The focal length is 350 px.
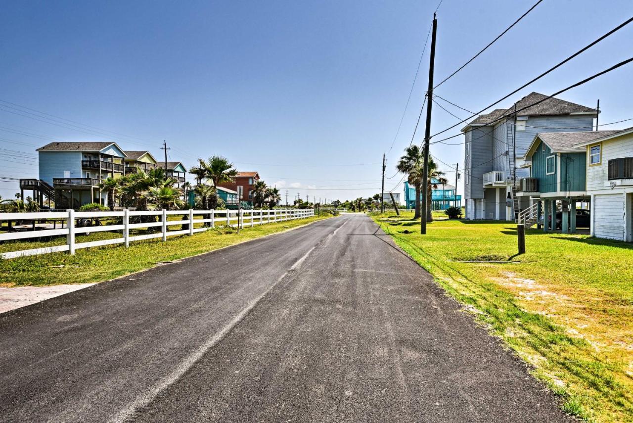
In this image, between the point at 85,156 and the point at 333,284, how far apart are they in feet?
171

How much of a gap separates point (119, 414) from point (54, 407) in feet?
1.82

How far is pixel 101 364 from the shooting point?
345 centimetres

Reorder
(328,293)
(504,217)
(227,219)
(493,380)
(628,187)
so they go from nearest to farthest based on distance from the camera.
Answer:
(493,380) < (328,293) < (628,187) < (227,219) < (504,217)

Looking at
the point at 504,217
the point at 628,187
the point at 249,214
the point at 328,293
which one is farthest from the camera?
the point at 504,217

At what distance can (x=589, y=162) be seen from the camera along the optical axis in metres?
20.2

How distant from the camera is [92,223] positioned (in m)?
21.0

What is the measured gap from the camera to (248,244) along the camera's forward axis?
49.7 ft

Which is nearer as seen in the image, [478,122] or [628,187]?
[628,187]

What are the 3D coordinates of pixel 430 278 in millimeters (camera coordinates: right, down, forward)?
(2649, 1551, 8195)

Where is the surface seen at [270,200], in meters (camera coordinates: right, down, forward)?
(-8.92, -2.12, 68.75)

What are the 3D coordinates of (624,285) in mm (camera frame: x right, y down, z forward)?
(6547, 1575, 7488)

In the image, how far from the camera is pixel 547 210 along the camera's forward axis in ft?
78.4

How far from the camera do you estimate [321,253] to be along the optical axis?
12062 mm

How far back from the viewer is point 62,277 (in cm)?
765

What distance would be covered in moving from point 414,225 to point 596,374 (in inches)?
1091

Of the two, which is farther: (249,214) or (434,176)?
(434,176)

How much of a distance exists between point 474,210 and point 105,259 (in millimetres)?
39603

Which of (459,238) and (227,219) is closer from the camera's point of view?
(459,238)

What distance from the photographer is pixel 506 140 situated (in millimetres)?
36875

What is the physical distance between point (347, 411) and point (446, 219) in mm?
44589

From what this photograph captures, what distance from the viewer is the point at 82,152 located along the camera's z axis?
47.3 meters

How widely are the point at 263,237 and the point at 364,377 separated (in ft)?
51.7
